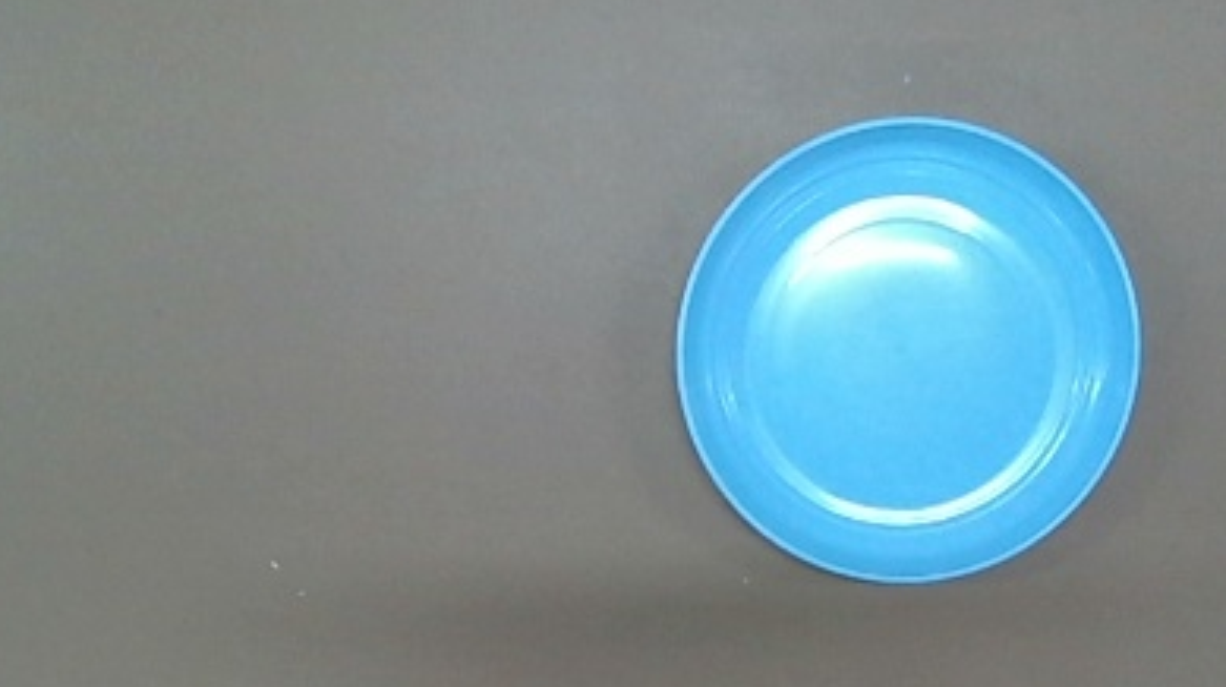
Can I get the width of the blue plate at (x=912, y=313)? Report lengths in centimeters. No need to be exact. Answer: around 20 centimeters
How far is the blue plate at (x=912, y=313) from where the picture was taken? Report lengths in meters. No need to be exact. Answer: around 0.53 meters
